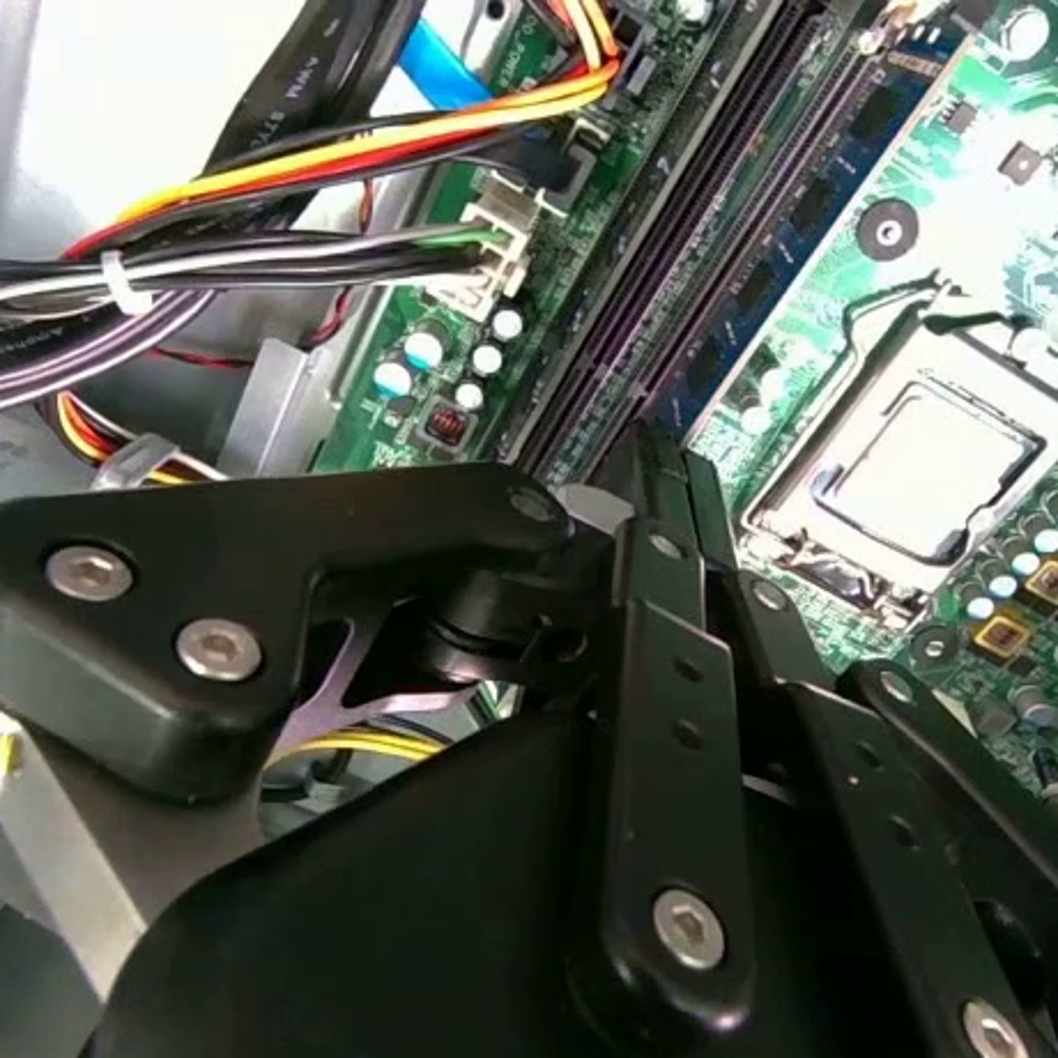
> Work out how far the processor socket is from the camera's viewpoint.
Depth: 19.7 cm.
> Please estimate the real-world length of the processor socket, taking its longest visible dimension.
About 7.0 cm, I think.
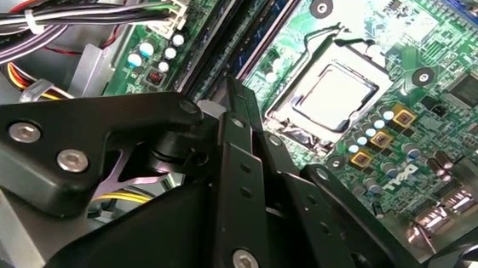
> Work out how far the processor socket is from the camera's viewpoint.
Depth: 19.3 cm.
